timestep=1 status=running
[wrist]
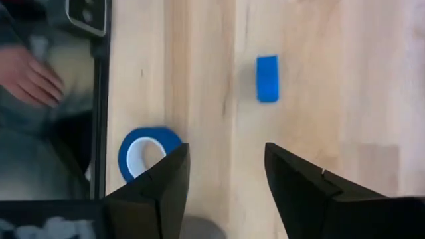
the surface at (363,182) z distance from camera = 17 centimeters
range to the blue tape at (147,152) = 22 centimeters
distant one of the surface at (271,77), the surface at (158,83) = the surface at (158,83)
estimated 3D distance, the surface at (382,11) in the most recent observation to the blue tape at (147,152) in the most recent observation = 24 centimeters
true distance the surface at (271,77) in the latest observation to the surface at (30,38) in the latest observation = 31 centimeters
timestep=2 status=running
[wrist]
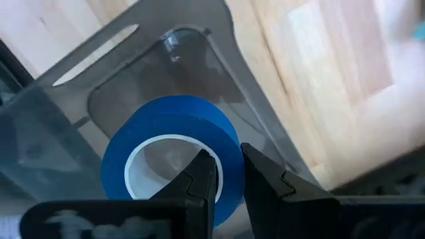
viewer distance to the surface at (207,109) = 10 centimeters
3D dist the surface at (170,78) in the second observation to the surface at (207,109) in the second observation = 9 centimeters
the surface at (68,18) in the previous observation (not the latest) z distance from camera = 19 centimeters
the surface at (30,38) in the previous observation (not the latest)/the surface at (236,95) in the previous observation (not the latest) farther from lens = the surface at (30,38) in the previous observation (not the latest)
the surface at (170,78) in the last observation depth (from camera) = 18 centimeters
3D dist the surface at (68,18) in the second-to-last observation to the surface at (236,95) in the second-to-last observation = 16 centimeters
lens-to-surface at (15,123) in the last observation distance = 18 centimeters
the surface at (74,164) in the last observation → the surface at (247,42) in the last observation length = 19 centimeters
